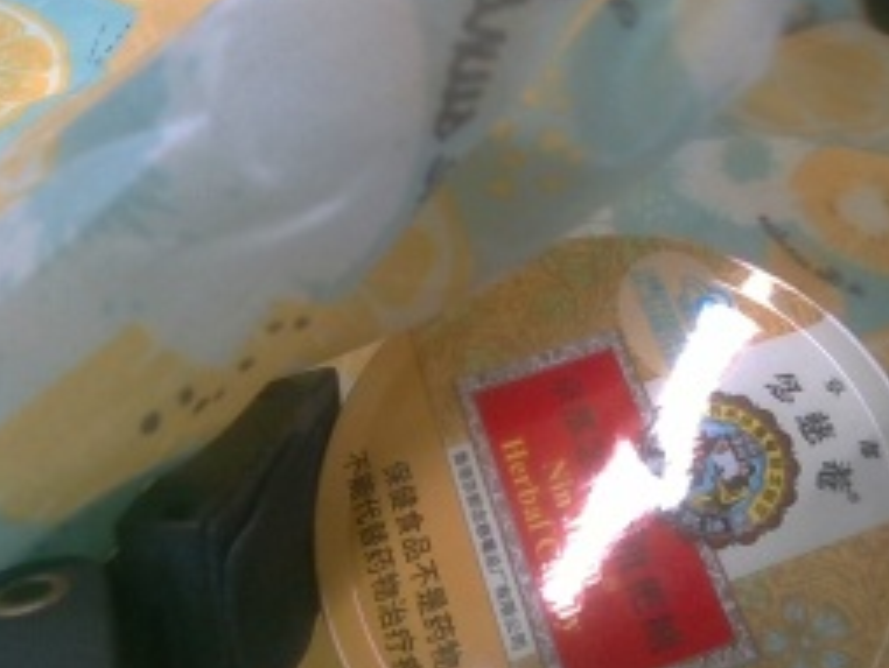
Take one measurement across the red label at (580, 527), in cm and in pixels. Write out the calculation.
Actual span ≈ 1.3 cm
Opposite edges: (524, 546), (653, 503)
Span in pixels = √((653 - 524)² + (546 - 503)²) = 136 px
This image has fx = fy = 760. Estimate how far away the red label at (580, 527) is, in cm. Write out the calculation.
Depth = focal length · actual span / span in pixels = 760 · 1.3 / 136 = 7.3 cm
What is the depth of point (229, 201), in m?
0.063
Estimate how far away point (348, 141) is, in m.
0.063
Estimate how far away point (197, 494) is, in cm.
6.5
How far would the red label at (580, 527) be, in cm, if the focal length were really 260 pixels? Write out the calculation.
Depth = focal length · actual span / span in pixels = 260 · 1.3 / 136 = 2.5 cm
